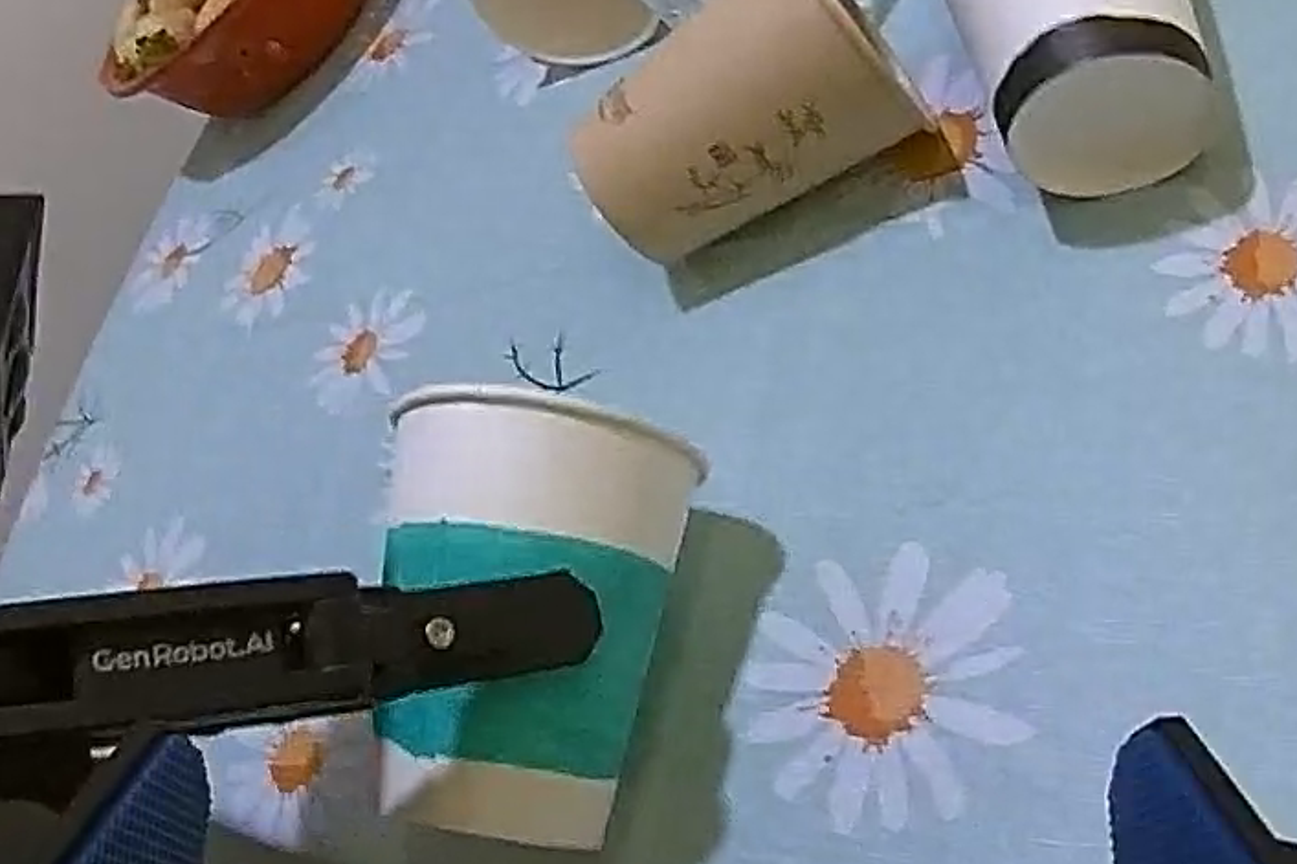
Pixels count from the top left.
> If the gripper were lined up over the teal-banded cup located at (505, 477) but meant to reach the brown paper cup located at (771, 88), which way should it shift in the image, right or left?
Right
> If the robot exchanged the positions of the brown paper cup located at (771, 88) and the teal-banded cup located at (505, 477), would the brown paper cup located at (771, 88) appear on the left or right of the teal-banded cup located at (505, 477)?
Left
